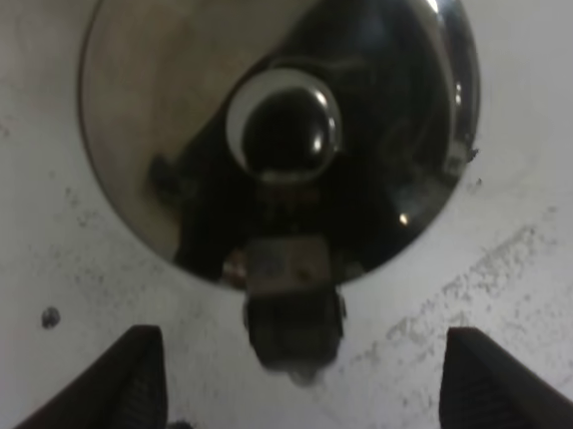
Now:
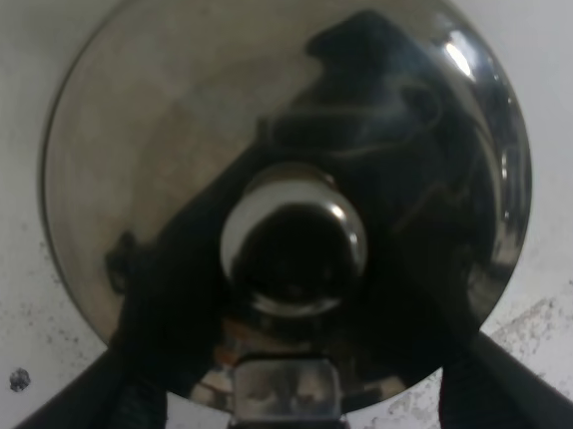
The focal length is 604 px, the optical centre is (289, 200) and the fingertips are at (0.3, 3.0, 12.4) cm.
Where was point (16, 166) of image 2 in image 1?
[44, 118]
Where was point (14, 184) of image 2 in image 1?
[42, 135]
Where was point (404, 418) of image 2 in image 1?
[402, 342]
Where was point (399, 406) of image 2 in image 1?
[397, 331]
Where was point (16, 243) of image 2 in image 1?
[44, 191]
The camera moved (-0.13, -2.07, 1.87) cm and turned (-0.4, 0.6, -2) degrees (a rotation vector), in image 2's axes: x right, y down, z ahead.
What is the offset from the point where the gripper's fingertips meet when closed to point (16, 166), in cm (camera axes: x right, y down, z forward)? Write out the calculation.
In image 1: (44, 118)
Lens distortion: small
With the camera's turn undone = (44, 118) rotated by (0.4, -0.6, 2) degrees = (39, 105)
Shift in y = 105 - 166 = -61 px
Pixels from centre = 105 - 200 = -95 px
Depth = (focal length · move down - pixels from centre · move ahead) / shift = (604 · (-2.07) - (-95) · 1.87) / (-61) = (-1250.28 - (-177.65)) / (-61) = -1072.63 / (-61) = 17.6 cm
Right of the camera = (x - centre x) · depth / focal length = (16 - 289) · 17.6 / 604 = -8.0 cm
Down from the camera = (y - centre y) · depth / focal length = (166 - 200) · 17.6 / 604 = -1.0 cm
From the fingertips = (right, down, depth) - fingertips = (-8.0, -1.0, 17.6) - (0.3, 3.0, 12.4) = (-8.3, -4.0, 5.2) cm
Would closing now pinch that exact spot? no
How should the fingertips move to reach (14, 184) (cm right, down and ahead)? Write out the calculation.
In image 1: (42, 135)
Lens distortion: small
With the camera's turn undone = (42, 135) rotated by (0.4, -0.6, 2) degrees = (37, 122)
Shift in y = 122 - 184 = -62 px
Pixels from centre = 122 - 200 = -78 px
Depth = (focal length · move down - pixels from centre · move ahead) / shift = (604 · (-2.07) - (-78) · 1.87) / (-62) = (-1250.28 - (-145.86)) / (-62) = -1104.42 / (-62) = 17.8 cm
Right of the camera = (x - centre x) · depth / focal length = (14 - 289) · 17.8 / 604 = -8.1 cm
Down from the camera = (y - centre y) · depth / focal length = (184 - 200) · 17.8 / 604 = -0.5 cm
From the fingertips = (right, down, depth) - fingertips = (-8.1, -0.5, 17.8) - (0.3, 3.0, 12.4) = (-8.4, -3.5, 5.4) cm
Would closing now pinch that exact spot? no
